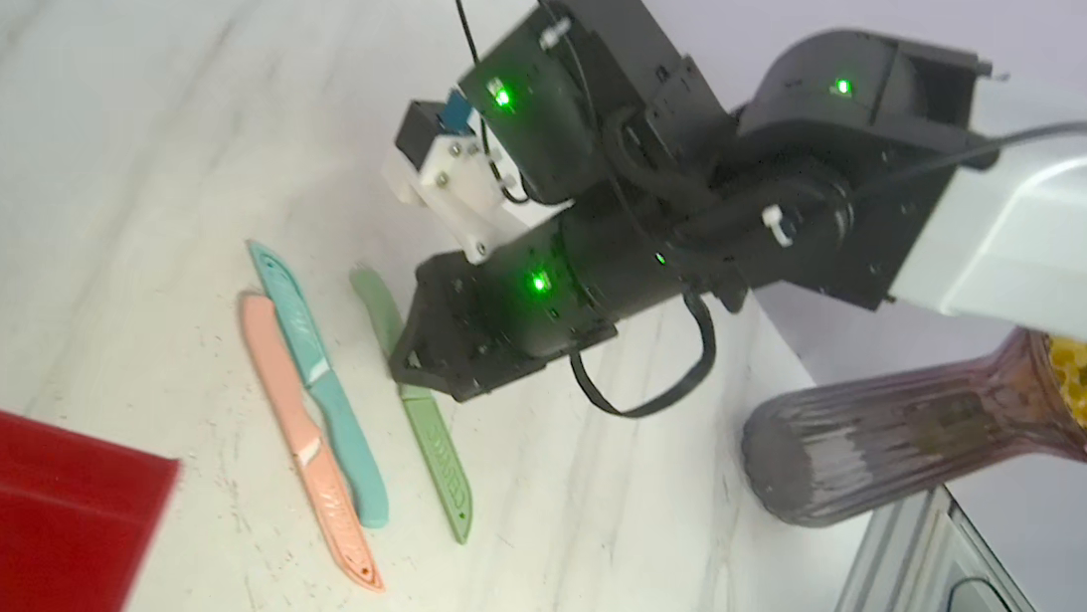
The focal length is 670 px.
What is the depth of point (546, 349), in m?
0.326
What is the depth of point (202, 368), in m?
0.362
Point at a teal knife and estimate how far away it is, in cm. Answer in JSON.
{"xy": [295, 317], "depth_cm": 39.4}
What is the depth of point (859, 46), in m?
0.230
